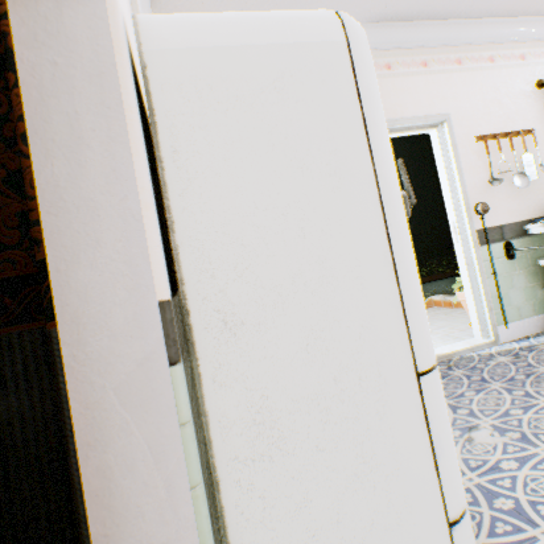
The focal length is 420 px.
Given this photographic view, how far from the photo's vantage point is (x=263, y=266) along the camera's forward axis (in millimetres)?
1294

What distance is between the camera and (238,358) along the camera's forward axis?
4.19 ft

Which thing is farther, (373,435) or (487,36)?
(487,36)

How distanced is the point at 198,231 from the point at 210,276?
14cm

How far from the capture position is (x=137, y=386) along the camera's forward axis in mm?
1138

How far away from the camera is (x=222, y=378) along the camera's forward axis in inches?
49.9

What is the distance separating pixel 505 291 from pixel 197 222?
3.76 metres

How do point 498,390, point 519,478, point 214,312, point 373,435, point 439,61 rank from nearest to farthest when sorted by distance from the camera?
point 214,312
point 373,435
point 519,478
point 498,390
point 439,61

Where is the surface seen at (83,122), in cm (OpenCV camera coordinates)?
(-49, -40, 112)

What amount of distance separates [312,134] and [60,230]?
30.7 inches

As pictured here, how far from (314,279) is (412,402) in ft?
1.67

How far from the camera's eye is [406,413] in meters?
1.37

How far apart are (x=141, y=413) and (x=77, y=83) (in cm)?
88

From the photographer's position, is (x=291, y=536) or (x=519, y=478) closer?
(x=291, y=536)

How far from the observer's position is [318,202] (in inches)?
52.4

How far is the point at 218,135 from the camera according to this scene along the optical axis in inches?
50.2

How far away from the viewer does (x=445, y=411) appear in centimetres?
144

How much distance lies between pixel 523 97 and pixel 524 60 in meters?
0.42

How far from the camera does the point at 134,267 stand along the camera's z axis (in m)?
1.14

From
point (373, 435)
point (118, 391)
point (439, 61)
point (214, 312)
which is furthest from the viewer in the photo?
point (439, 61)

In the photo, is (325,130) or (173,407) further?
(325,130)

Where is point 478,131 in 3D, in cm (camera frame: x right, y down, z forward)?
(210, -143, 402)

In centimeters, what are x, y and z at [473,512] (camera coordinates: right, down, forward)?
(84, 98, 179)
